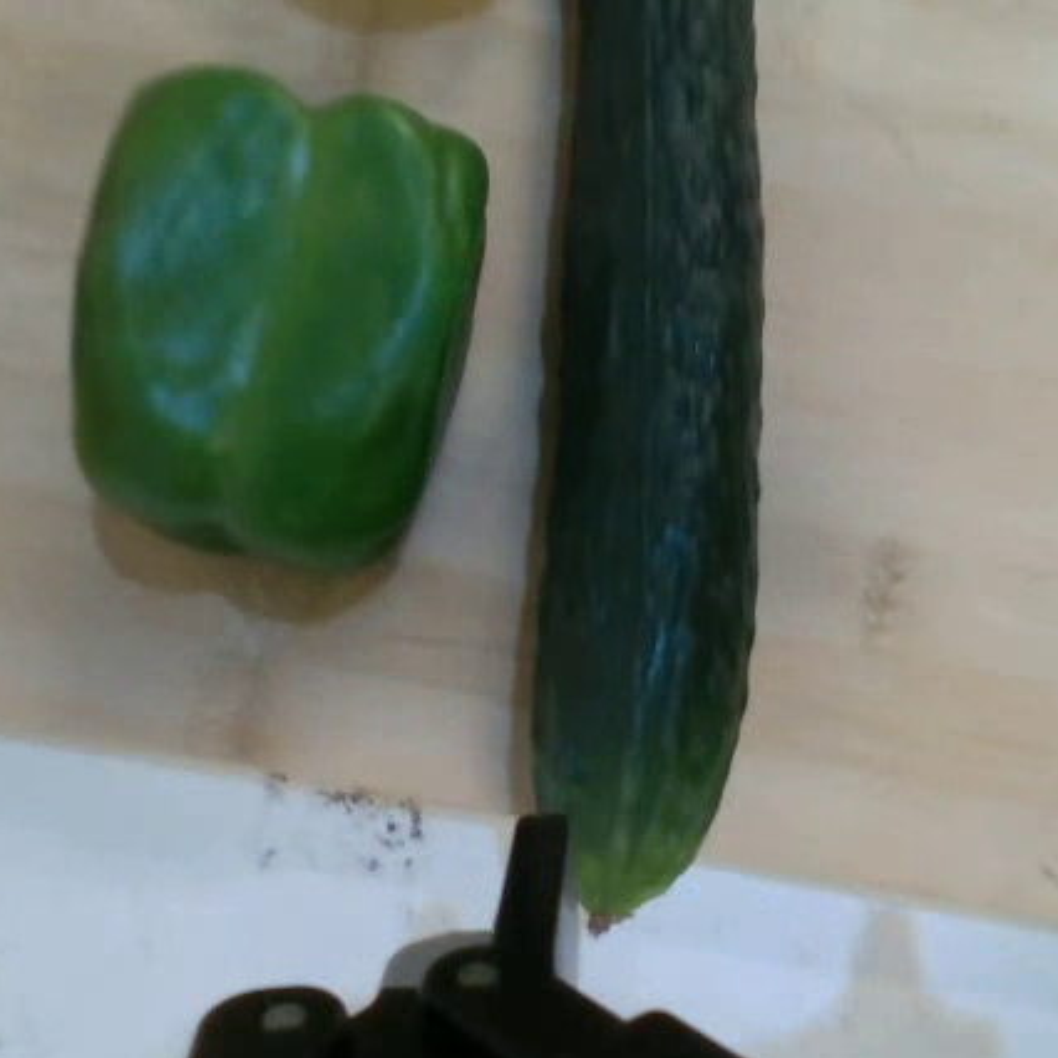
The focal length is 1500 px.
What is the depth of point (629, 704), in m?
0.246
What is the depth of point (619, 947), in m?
0.300
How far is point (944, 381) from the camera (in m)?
0.305
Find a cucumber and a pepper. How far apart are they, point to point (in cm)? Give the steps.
Cucumber: at (651, 448), depth ≈ 25.1 cm
Pepper: at (276, 309), depth ≈ 24.0 cm
Gap in the image plane ≈ 6.3 cm
Depth gap = 25.1 − 24.0 = 1.1 cm
Straight-line distance = √(gap in the image plane² + depth gap²) = √(6.3² + 1.1²) = 6.4 cm
